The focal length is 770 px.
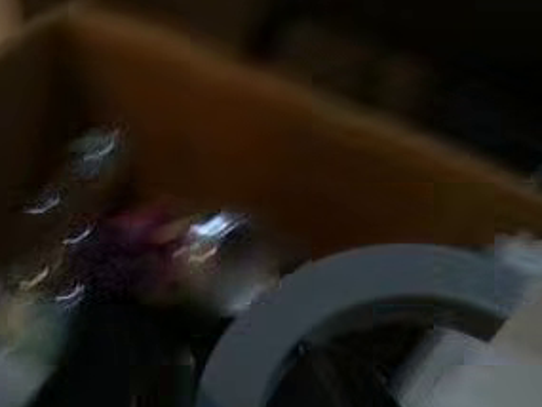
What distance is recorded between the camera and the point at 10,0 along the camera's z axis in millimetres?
945

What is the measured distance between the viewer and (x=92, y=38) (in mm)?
428

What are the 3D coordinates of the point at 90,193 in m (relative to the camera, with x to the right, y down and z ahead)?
(-0.094, -0.006, 0.399)

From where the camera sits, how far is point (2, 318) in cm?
34.0

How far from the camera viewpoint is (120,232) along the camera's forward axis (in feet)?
1.281

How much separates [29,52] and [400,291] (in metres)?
0.362

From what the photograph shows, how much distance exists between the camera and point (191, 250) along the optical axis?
0.370 m

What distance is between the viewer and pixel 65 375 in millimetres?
309

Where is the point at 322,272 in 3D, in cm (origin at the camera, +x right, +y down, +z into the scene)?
(0.7, 1.0, 10.7)

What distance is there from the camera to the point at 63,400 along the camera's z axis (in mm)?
296

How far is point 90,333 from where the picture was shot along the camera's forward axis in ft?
1.096

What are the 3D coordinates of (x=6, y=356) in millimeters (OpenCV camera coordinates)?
(-114, 66, 321)

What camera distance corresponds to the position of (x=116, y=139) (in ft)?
1.387
